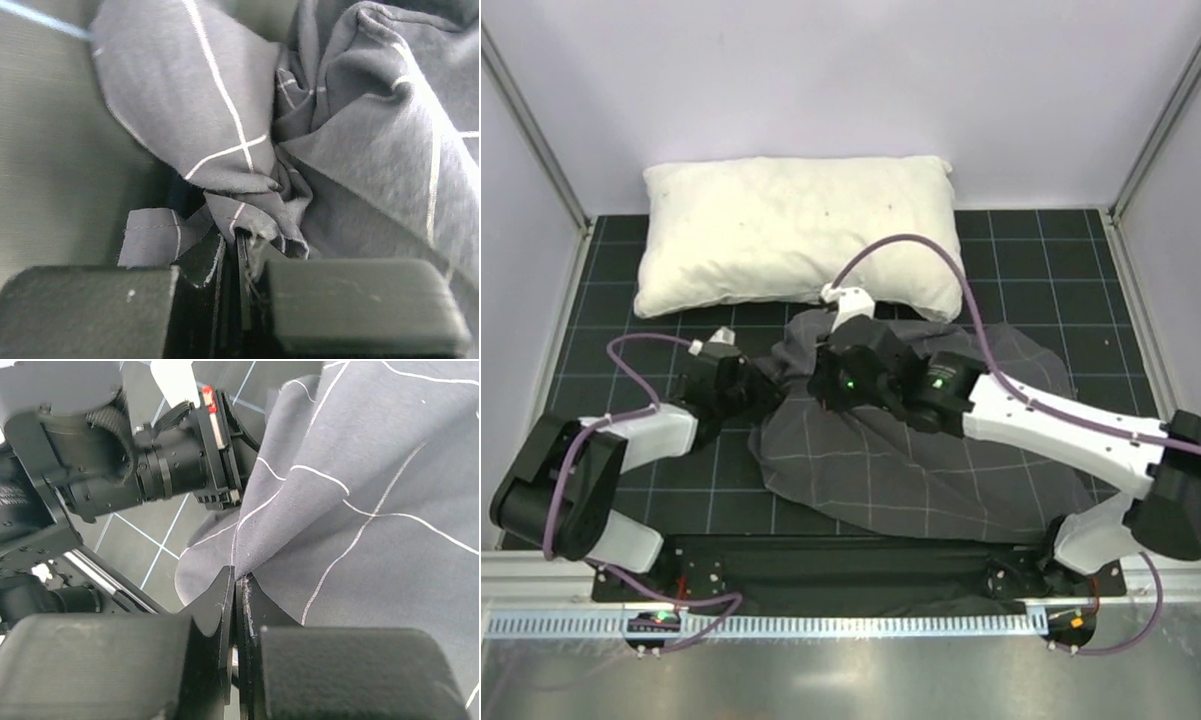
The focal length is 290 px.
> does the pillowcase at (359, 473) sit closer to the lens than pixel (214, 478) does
Yes
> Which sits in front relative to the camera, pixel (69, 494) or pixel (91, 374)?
Pixel (91, 374)
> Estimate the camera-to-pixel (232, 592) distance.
Around 10.7 cm
